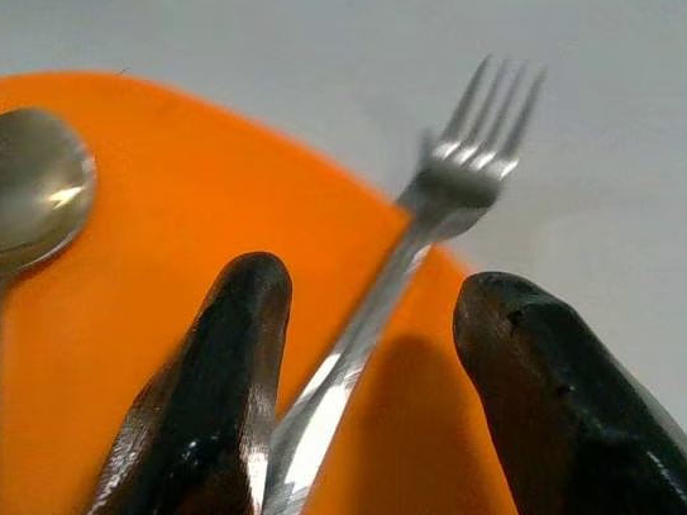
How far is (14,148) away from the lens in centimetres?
13.7

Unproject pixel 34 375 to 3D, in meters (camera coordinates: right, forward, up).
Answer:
(-0.068, 0.111, -0.026)

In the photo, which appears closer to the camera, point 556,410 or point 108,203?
point 556,410

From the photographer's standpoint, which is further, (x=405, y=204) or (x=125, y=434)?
(x=405, y=204)

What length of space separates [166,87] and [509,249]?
11.7cm

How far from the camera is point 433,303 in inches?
4.74

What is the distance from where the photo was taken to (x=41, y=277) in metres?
0.126

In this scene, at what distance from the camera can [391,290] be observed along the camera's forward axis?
0.398 feet

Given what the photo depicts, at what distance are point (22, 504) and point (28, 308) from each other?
46 millimetres

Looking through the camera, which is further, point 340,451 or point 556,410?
point 340,451

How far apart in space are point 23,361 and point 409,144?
0.114m

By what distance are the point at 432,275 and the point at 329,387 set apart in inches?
1.52

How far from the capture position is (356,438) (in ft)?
0.330

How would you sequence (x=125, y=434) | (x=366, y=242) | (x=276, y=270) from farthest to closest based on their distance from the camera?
(x=366, y=242), (x=276, y=270), (x=125, y=434)

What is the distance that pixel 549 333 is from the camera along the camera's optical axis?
0.236ft

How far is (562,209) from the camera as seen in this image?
141mm

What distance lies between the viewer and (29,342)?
0.382 feet

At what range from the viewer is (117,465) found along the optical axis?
0.060m

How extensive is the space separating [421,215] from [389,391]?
5.0 centimetres

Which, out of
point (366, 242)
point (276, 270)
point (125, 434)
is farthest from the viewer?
point (366, 242)

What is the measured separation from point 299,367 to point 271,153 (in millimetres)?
65

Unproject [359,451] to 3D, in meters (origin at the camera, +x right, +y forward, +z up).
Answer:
(0.003, 0.099, -0.037)

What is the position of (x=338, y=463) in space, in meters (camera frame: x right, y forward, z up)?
(-0.001, 0.098, -0.039)
